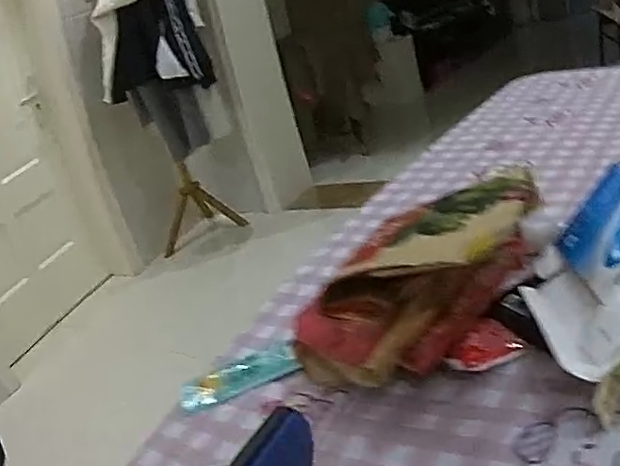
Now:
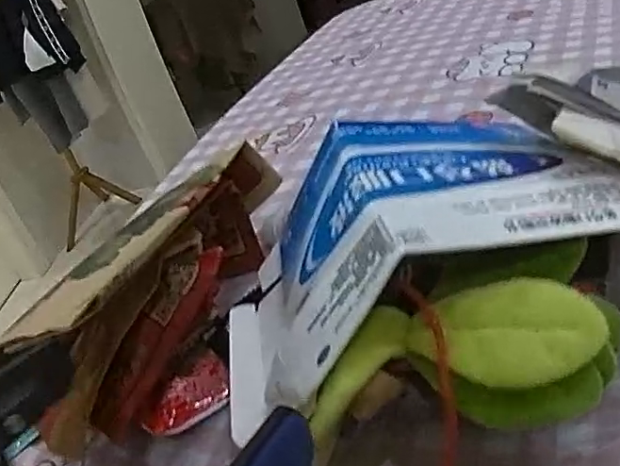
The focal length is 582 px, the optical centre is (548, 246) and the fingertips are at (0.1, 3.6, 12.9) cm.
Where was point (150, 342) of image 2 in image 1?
[472, 298]
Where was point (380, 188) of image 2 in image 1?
out of view
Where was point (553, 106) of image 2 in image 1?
out of view
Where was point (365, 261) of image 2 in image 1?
out of view
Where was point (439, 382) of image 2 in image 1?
out of view
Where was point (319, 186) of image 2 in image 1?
[611, 204]
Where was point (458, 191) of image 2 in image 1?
out of view
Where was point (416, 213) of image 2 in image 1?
out of view
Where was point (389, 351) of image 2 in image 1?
out of view
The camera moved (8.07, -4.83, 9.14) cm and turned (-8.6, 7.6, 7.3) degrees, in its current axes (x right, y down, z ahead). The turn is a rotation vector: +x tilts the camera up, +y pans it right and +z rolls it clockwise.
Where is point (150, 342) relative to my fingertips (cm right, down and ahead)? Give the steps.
Match in image 1: (472, 298)
Lens distortion: too large to triangulate
Depth by eye ≈ 18.6 cm
Right of the camera ≈ -15.5 cm
Down from the camera ≈ 3.8 cm
Offset = (right, down, depth) - fingertips = (-15.5, 3.8, 18.6) - (0.1, 3.6, 12.9) = (-15.6, 0.2, 5.7) cm
Between the fingers? no
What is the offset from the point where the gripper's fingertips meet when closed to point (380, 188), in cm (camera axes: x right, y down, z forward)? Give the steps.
Match in image 1: out of view, so can't triangulate
Depth by eye ≈ 19.4 cm
Right of the camera ≈ -5.8 cm
Down from the camera ≈ -2.0 cm
Offset = (right, down, depth) - fingertips = (-5.8, -2.0, 19.4) - (0.1, 3.6, 12.9) = (-5.9, -5.6, 6.5) cm
Between the fingers? no
